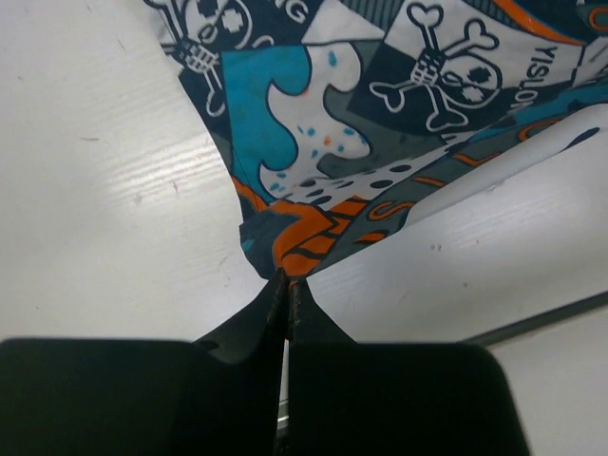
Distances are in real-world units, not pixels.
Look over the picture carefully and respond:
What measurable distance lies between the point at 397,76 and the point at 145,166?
18.8 cm

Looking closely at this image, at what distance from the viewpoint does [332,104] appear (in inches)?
10.26

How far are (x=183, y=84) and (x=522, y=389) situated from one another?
356 millimetres

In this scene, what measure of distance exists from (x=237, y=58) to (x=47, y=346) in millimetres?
254

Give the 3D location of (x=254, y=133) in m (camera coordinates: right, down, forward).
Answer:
(-0.035, -0.069, 0.263)

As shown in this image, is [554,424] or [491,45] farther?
[554,424]

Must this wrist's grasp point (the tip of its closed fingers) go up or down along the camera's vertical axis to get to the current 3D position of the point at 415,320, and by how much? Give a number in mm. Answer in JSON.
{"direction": "down", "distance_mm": 54}

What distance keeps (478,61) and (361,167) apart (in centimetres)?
10.8

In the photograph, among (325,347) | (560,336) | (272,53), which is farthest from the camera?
(560,336)

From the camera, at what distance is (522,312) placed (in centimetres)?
29.7

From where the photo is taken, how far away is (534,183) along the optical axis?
0.276m

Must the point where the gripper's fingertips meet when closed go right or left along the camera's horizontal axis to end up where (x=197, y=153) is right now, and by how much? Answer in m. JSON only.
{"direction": "left", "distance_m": 0.070}

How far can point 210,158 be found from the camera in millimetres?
266

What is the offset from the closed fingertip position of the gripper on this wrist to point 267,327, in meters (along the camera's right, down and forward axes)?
(-0.002, 0.006, -0.063)

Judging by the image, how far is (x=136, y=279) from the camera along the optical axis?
0.282 m

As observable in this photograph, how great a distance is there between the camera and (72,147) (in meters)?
0.260

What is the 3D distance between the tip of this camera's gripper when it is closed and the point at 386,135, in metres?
0.158

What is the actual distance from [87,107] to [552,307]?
0.381 m

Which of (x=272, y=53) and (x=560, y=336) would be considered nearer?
(x=272, y=53)

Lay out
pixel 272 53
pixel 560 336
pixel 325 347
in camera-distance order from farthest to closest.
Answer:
pixel 560 336 > pixel 272 53 > pixel 325 347

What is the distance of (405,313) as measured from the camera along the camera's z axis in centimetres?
29.4

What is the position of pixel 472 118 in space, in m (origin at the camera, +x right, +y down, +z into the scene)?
(0.120, -0.081, 0.265)

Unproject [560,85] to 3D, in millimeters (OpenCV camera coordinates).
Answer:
(180, -103, 260)

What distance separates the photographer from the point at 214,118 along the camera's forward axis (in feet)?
0.852

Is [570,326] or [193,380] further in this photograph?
[570,326]

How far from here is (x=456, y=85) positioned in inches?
10.23

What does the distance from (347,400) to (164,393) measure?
0.60 inches
